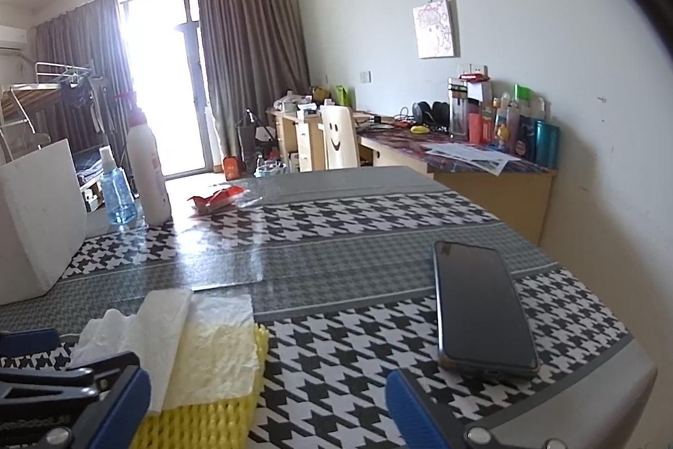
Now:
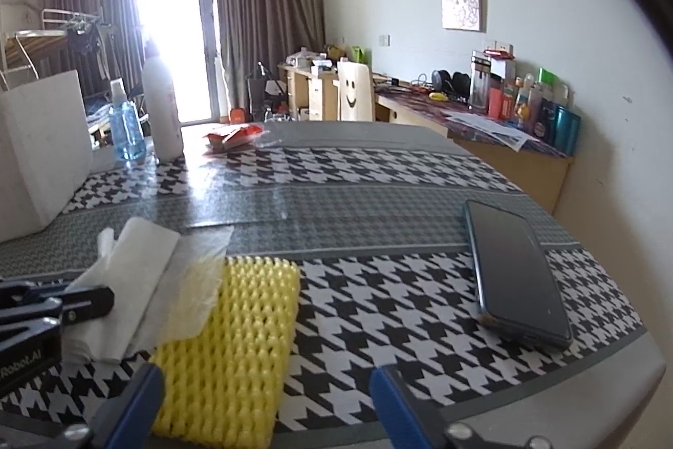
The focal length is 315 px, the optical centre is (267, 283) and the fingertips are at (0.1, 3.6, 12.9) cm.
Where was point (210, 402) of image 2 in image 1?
out of view
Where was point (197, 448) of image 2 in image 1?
out of view
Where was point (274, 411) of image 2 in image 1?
out of view
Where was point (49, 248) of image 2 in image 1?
[51, 312]
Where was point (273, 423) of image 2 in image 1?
out of view
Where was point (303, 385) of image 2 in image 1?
[269, 433]
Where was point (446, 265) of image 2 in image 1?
[411, 311]
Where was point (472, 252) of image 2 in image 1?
[436, 295]
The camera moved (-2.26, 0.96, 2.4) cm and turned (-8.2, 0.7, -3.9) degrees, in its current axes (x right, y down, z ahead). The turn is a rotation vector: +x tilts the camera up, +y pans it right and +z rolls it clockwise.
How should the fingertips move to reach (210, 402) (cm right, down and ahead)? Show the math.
In image 1: out of view, so can't triangulate
Estimated depth: about 12.1 cm
Right of the camera: about -2.3 cm
Down from the camera: about 4.9 cm
Offset = (right, down, depth) - fingertips = (-2.3, 4.9, 12.1) - (0.1, 3.6, 12.9) = (-2.4, 1.3, -0.8) cm
Is that point where the fingertips would close? maybe
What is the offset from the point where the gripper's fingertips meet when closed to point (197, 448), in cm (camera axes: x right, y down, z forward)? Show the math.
In image 1: out of view, so can't triangulate
Estimated depth: about 11.6 cm
Right of the camera: about -2.9 cm
Down from the camera: about 6.9 cm
Offset = (right, down, depth) - fingertips = (-2.9, 6.9, 11.6) - (0.1, 3.6, 12.9) = (-3.0, 3.3, -1.3) cm
Is that point where the fingertips would close? no
